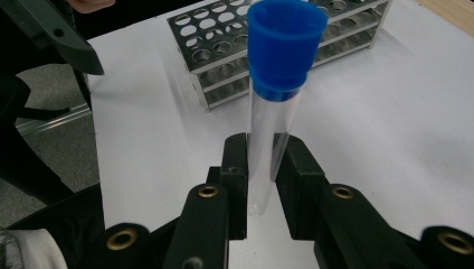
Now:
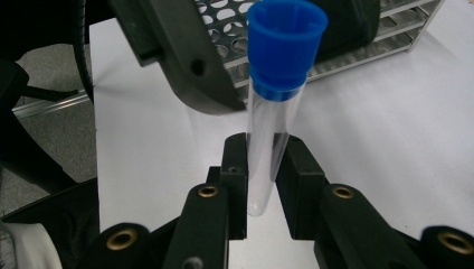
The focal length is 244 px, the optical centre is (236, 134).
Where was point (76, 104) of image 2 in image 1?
[68, 122]
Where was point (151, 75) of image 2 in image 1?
[144, 82]
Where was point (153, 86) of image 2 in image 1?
[146, 92]
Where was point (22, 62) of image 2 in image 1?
hidden
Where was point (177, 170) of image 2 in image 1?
[172, 163]
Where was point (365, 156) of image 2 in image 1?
[336, 138]
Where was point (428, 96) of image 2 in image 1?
[388, 84]
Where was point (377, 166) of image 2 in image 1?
[347, 146]
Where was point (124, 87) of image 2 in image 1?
[120, 94]
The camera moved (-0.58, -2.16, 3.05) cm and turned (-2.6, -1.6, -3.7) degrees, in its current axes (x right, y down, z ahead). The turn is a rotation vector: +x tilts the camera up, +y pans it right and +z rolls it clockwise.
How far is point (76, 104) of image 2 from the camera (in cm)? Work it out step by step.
In image 1: (68, 122)
Lens distortion: small
With the camera's turn undone = (68, 122) rotated by (2.6, 1.6, 3.7) degrees = (79, 101)
Disparity in x = 79 - 76 = 3 px, too small to triangulate
Depth ≈ 118.7 cm
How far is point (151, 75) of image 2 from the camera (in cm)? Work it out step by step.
In image 1: (144, 82)
Lens distortion: small
With the camera's turn undone = (144, 82) rotated by (2.6, 1.6, 3.7) degrees = (155, 65)
Disparity in y = 65 - 75 = -10 px
Pixels from centre = 65 - 134 = -69 px
Depth = (focal length · move down - pixels from centre · move ahead) / disparity = (244 · (-2.16) - (-69) · 3.05) / (-10) = (-527.04 - (-210.45)) / (-10) = -316.59 / (-10) = 31.7 cm
